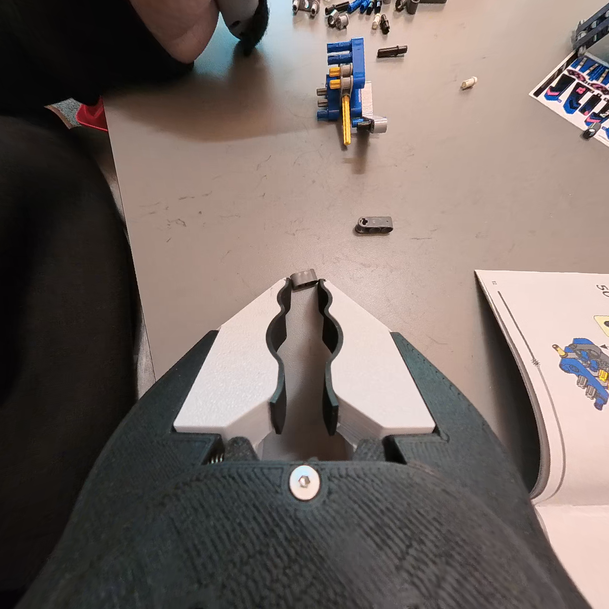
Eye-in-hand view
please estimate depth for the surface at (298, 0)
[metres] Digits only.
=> 0.218
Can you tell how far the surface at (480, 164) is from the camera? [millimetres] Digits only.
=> 187
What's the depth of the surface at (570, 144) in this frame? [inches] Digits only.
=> 7.7
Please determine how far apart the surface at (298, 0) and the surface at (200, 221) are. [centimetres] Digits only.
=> 22.0
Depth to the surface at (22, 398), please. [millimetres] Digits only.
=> 129
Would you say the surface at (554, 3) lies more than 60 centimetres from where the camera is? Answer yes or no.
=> No
